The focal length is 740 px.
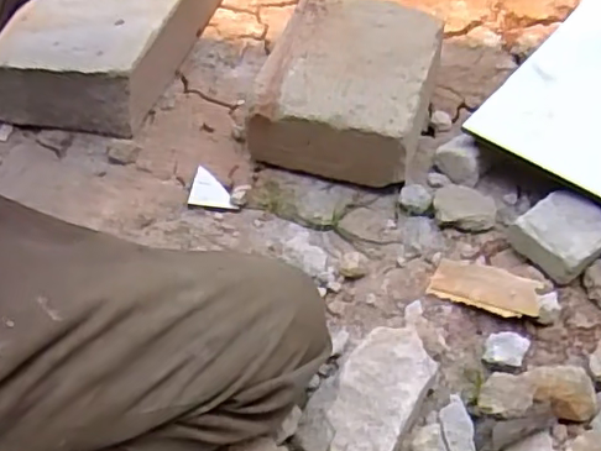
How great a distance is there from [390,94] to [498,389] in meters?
0.365

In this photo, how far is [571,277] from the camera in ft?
2.645

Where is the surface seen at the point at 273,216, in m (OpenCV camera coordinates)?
(-0.031, -0.011, 0.893)

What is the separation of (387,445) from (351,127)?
0.369 metres

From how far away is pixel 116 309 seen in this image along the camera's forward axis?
21.40 inches

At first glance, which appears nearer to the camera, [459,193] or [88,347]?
[88,347]

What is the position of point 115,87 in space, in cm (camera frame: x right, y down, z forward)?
(-22.3, -16.8, 90.8)

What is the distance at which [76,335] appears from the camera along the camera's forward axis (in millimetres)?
519

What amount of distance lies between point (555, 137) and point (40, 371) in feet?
2.192

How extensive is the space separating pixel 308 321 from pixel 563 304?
33.7cm

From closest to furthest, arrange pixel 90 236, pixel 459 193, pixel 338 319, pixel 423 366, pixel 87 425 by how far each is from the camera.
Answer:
pixel 87 425 → pixel 90 236 → pixel 423 366 → pixel 338 319 → pixel 459 193

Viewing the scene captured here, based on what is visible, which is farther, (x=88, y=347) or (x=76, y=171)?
(x=76, y=171)

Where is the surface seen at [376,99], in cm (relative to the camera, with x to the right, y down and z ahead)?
(9.1, -15.0, 87.4)

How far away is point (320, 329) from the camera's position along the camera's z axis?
65.5 centimetres

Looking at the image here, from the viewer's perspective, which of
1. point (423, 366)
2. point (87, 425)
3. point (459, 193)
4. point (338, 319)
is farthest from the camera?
point (459, 193)

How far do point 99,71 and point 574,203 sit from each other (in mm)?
582

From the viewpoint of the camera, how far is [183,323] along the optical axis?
57.1 centimetres

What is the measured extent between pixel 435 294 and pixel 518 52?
18.01 inches

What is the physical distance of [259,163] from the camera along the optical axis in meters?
0.947

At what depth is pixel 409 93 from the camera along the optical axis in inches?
34.25

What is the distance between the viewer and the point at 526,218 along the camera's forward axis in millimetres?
836

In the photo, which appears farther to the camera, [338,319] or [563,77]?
[563,77]

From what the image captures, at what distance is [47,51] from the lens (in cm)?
89.4
